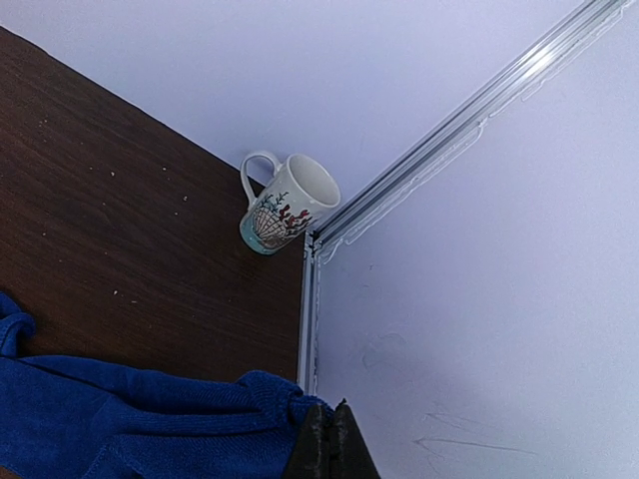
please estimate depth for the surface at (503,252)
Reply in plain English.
I'd estimate 13.6 in.
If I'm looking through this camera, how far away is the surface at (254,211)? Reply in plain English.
Estimated at 18.6 in.
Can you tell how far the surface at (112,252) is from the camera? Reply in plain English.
13.2 in.
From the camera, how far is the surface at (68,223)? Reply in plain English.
Depth: 12.2 in.
